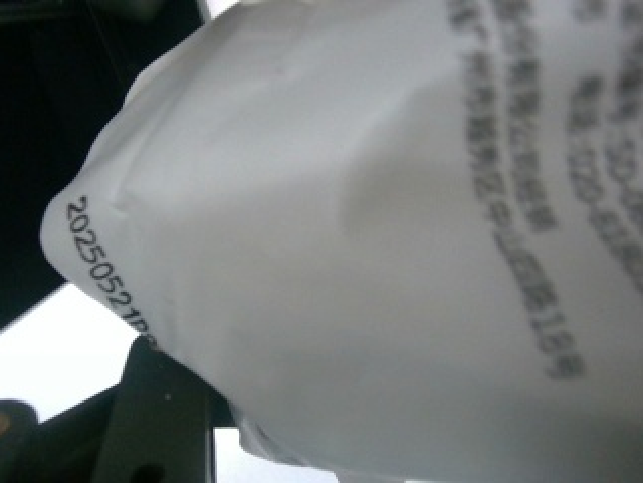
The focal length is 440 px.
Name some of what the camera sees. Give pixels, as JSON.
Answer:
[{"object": "white printed packet", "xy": [406, 232]}]

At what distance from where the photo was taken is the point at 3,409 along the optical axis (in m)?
0.065

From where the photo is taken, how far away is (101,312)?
358 mm

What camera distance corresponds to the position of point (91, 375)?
285mm

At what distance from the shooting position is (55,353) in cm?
31.9

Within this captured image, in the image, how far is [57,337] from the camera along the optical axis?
13.32 inches

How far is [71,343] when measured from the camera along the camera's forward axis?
326 millimetres

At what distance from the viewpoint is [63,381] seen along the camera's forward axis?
0.938 feet
